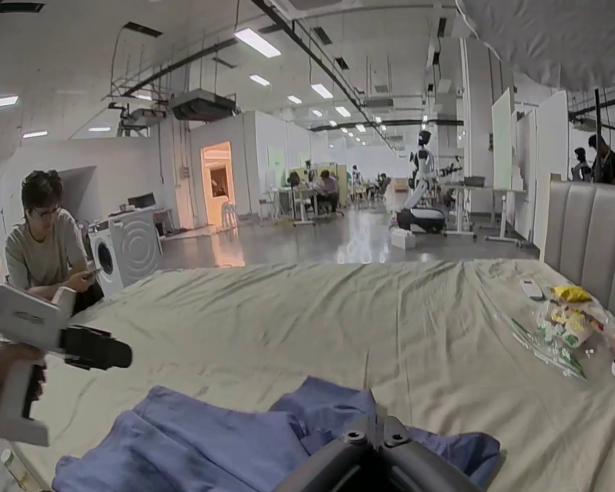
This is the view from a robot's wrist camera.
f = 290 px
What is the true 3D distance from the surface at <268, 252> to the surface at <454, 169>?
Answer:
Approx. 2.88 metres.
What is the true 3D distance from the surface at <151, 225> to the surface at <222, 64>?
Answer:
Approx. 6.31 metres.
What is the true 3D distance from the surface at <325, 115> to the surface at <308, 257>?
Answer:
Approx. 5.81 metres.
distance from camera to the surface at <308, 257>?
Answer:
Approx. 3.36 metres.
Depth-wise, the surface at <222, 64> or the surface at <151, 225>: which comes first?
Answer:
The surface at <151, 225>.
Which is farther out, the surface at <454, 169> or the surface at <176, 101>?
Answer:
The surface at <176, 101>.
I'm trying to tell which is farther from the camera, the surface at <268, 252> or the surface at <325, 115>.
Answer:
The surface at <325, 115>.
